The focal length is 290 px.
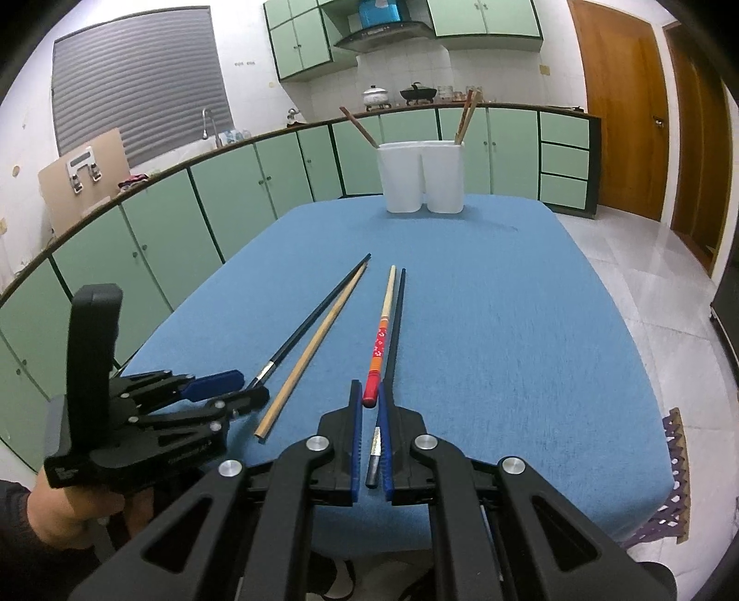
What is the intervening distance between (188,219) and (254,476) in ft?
5.237

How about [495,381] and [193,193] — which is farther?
[193,193]

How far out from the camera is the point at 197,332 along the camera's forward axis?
0.306 m

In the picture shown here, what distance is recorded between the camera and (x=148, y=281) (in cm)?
110.8

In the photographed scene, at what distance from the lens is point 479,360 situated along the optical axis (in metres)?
0.209

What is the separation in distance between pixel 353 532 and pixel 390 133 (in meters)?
2.328

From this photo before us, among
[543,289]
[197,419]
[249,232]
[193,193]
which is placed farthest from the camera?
[249,232]

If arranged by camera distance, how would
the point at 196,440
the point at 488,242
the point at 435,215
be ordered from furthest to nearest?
the point at 435,215 → the point at 488,242 → the point at 196,440

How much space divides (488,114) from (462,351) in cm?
200.4

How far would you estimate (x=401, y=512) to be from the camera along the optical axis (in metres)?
0.135

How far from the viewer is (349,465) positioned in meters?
0.074

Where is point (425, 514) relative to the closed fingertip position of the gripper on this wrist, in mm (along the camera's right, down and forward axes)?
(31, 77, 2)

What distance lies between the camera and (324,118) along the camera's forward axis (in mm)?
2482

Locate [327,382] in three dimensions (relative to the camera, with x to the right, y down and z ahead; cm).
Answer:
(-3.2, 5.3, 21.8)

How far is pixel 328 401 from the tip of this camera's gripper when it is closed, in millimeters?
86

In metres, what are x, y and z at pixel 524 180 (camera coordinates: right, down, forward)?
(1.107, -0.957, 1.642)

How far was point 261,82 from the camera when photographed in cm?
181.0

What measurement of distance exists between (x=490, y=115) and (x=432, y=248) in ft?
6.005

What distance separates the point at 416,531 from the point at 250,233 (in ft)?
5.947

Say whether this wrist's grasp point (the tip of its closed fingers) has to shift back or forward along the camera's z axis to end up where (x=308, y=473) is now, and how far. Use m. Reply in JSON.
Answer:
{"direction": "back", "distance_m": 0.061}

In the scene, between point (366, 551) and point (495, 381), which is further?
point (495, 381)

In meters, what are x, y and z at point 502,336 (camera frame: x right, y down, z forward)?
(0.113, 0.018, 0.223)

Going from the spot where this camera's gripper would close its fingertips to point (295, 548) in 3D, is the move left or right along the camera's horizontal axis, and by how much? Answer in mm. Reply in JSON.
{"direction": "left", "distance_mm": 16}

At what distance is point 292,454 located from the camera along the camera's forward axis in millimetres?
74

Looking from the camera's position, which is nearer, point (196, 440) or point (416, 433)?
point (416, 433)

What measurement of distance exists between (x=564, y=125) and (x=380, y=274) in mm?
1971

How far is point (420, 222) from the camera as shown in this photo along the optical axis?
0.437 meters
